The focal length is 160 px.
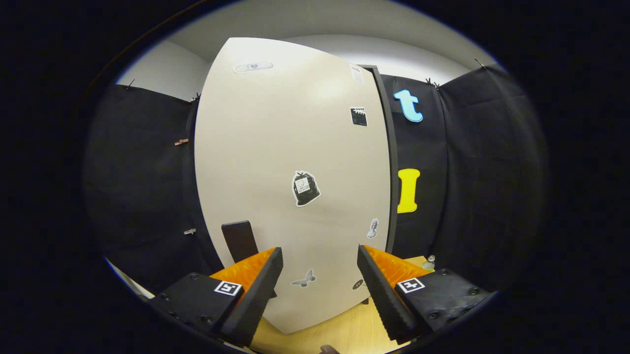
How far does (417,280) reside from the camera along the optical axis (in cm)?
6.6

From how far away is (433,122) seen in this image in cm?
73.5

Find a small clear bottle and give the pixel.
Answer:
(429, 263)

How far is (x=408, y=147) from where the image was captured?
772 mm

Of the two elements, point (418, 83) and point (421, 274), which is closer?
point (421, 274)

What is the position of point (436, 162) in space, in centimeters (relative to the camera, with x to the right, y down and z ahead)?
(69.8, -14.7, 76.8)

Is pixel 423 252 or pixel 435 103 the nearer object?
pixel 435 103

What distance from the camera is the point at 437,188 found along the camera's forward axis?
2.585ft

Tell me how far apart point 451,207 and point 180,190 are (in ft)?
5.543

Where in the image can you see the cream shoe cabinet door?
(290, 162)

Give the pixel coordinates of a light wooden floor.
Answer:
(349, 329)

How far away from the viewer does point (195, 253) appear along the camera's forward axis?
28.30 inches

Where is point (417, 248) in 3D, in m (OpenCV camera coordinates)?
(0.659, 0.496, 0.849)

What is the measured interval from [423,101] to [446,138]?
0.311m

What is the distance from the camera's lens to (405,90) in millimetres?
726

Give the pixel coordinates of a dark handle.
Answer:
[239,240]

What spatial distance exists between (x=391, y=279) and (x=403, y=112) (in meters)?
0.960

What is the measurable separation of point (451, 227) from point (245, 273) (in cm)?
110.6

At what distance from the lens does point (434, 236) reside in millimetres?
828

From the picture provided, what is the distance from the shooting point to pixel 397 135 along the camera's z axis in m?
0.767
